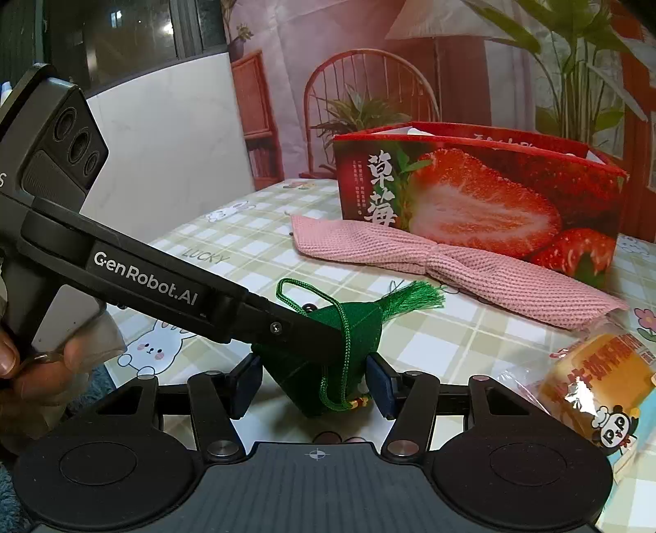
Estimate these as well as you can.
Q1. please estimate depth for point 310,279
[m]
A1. 0.314 meters

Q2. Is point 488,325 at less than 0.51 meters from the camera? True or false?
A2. True

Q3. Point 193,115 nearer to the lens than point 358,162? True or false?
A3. False

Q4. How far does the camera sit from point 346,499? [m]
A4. 0.044 meters

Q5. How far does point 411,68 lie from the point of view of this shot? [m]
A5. 0.535 meters

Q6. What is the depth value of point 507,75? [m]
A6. 0.406 meters

